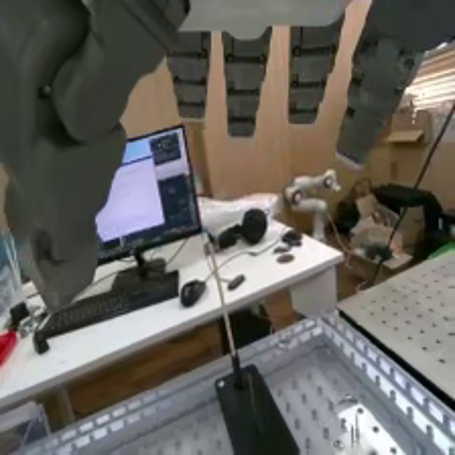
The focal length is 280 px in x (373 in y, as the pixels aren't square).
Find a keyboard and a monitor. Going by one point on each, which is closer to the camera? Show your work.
Keyboard: at (112, 303), depth: about 89.7 cm
Monitor: at (153, 202), depth: about 104.3 cm
Depths: 89.7 < 104.3
Answer: keyboard
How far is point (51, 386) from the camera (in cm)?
66.4
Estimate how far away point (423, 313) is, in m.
0.46
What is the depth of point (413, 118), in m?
2.75
